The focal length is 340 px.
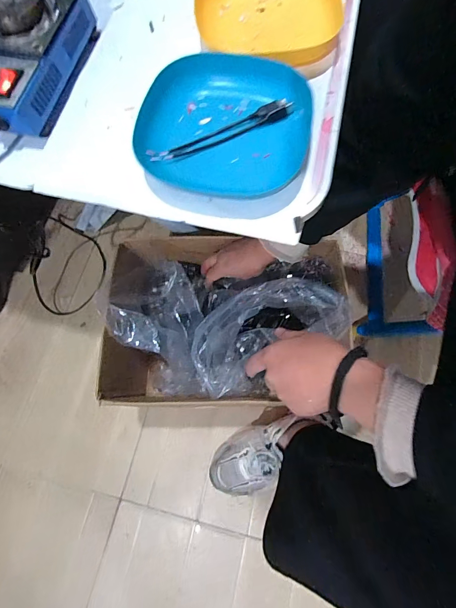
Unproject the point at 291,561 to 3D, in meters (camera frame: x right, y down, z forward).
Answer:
(0.086, 0.315, 0.491)

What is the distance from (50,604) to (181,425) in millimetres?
353

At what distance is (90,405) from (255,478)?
372 mm

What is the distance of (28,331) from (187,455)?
0.429 metres

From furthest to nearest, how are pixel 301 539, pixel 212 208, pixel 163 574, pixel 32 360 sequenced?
pixel 32 360
pixel 163 574
pixel 301 539
pixel 212 208

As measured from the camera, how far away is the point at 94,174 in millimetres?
297

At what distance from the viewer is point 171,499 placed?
738mm

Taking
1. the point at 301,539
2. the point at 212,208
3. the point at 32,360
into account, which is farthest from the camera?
the point at 32,360

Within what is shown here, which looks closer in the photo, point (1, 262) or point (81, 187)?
point (81, 187)

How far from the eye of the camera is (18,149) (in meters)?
0.300

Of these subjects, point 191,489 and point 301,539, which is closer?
point 301,539

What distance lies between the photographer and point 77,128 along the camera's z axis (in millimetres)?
305

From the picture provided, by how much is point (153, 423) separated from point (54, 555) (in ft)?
0.876

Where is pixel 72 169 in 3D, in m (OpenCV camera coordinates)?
(-0.137, -0.124, 0.297)

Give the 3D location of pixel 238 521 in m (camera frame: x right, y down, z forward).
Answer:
(0.027, 0.390, 0.721)

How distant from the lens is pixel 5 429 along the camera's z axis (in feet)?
2.553

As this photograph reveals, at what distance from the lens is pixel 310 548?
453 millimetres

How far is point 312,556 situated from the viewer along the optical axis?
1.473 feet

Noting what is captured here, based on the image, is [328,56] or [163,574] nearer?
[328,56]

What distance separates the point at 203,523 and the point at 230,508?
57 millimetres

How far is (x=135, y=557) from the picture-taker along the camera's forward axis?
719 millimetres

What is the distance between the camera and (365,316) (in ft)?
2.425

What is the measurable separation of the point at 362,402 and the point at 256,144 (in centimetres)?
23.5
